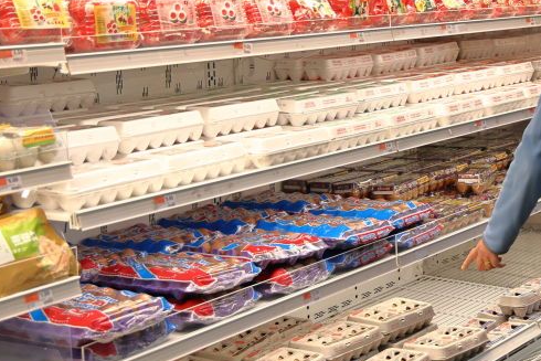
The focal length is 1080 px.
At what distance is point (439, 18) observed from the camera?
3682mm

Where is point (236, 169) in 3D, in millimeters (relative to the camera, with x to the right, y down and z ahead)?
(-88, -29, 2883)

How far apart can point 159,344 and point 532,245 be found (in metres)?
2.58

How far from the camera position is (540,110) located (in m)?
2.68

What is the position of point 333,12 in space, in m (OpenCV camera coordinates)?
(0.19, -0.51, 3.30)

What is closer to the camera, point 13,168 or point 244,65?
point 13,168

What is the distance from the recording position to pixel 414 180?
400 cm

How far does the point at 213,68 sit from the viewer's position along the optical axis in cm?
366

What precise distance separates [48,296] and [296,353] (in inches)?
45.0

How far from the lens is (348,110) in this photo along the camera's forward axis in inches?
134

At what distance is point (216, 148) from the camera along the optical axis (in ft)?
9.31

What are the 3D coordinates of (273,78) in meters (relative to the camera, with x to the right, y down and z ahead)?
(0.01, -0.36, 3.91)

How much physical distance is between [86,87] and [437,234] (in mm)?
1266

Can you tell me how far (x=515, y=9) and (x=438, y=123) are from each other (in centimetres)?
74

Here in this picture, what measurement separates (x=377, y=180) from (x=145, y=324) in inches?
64.0

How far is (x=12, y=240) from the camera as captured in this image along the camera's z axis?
2.29 m

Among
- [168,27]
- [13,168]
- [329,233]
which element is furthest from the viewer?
[329,233]

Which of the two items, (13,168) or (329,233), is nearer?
(13,168)

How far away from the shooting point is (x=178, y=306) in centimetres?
278

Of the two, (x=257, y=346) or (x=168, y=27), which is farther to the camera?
(x=257, y=346)

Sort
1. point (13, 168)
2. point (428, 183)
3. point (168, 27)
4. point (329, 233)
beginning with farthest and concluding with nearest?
point (428, 183)
point (329, 233)
point (168, 27)
point (13, 168)

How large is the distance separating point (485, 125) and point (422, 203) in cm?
38

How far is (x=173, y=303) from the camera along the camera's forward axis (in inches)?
110
